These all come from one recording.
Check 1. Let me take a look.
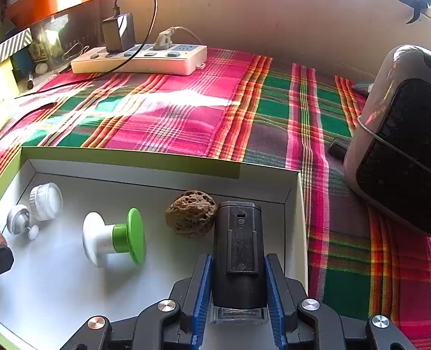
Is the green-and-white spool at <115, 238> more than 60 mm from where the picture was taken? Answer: yes
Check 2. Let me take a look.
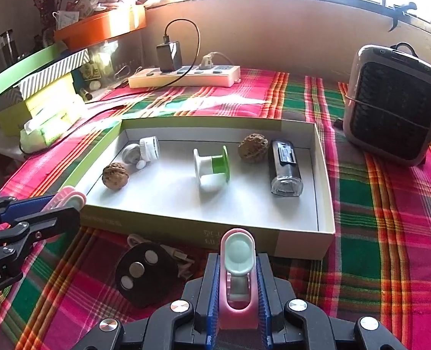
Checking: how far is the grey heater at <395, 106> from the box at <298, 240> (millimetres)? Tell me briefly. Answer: Approximately 188 mm.
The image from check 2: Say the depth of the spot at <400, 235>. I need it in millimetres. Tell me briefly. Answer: About 155 mm.
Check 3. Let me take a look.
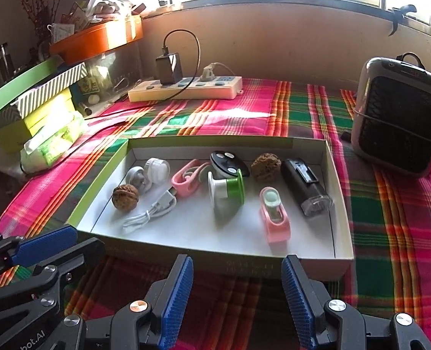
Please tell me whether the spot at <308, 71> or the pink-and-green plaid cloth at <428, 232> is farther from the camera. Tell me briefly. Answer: Probably the spot at <308, 71>.
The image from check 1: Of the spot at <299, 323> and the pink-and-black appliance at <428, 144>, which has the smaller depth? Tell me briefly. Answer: The spot at <299, 323> is closer to the camera.
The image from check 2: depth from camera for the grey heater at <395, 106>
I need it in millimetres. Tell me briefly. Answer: That's 189 mm.
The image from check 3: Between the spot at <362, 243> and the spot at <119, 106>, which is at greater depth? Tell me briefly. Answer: The farther one is the spot at <119, 106>.
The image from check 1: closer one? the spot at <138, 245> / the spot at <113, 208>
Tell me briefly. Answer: The spot at <138, 245> is closer.
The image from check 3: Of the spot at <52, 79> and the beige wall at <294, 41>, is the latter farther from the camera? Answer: yes
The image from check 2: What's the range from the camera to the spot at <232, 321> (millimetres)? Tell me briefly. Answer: Estimated at 88 mm.
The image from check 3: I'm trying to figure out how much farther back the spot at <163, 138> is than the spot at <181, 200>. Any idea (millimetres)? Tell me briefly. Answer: 37 mm farther.
